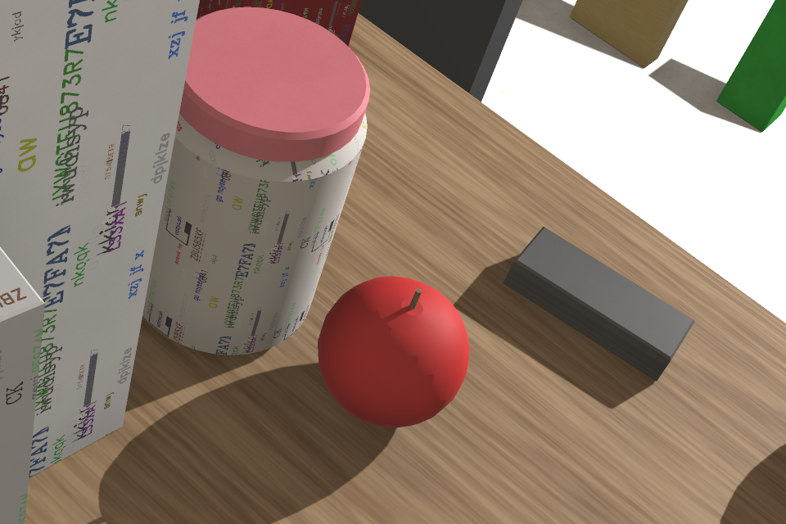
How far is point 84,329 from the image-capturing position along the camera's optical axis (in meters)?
0.429

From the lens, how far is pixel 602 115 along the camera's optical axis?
2.049 meters

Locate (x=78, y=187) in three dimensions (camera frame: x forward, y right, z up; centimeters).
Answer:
(37.1, -9.4, 2.2)

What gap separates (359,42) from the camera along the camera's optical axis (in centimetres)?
71.8

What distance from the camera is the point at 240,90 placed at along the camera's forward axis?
457mm

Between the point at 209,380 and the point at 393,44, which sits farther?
the point at 393,44

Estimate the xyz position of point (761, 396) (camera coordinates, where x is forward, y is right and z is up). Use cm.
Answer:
(60.9, 18.2, -6.6)

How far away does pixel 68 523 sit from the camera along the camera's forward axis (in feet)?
1.532

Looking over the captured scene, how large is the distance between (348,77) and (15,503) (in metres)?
0.202

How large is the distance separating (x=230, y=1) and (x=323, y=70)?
17.8 centimetres

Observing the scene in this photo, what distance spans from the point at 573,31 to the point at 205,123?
5.982 feet

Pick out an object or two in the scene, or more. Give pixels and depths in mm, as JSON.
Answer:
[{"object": "block", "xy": [598, 303], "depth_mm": 596}]

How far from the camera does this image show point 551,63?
211.1cm

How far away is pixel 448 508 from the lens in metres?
0.516

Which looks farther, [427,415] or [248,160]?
[427,415]

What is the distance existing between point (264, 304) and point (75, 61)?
7.75 inches

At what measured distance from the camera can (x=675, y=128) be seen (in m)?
2.078

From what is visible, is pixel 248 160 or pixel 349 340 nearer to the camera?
pixel 248 160
